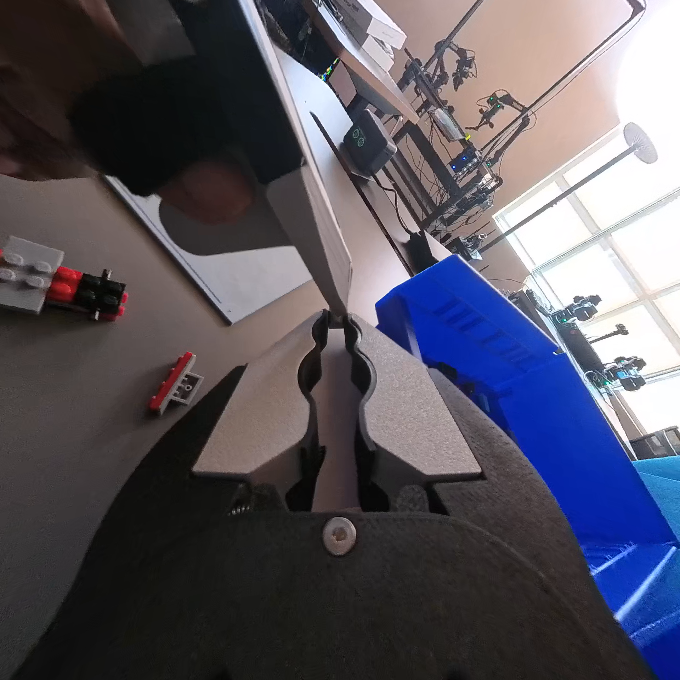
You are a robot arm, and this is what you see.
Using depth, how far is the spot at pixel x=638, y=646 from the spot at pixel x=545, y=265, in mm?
3964 millimeters or so.
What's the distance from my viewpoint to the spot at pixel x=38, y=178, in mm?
Roughly 110 millimeters.
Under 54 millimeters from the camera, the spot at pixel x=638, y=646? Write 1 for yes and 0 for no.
0
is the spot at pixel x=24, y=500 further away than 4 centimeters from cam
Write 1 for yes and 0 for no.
1
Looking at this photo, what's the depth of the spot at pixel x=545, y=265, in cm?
Close to 324.8 centimeters.
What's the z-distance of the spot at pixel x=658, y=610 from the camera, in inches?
Roughly 5.7 inches.
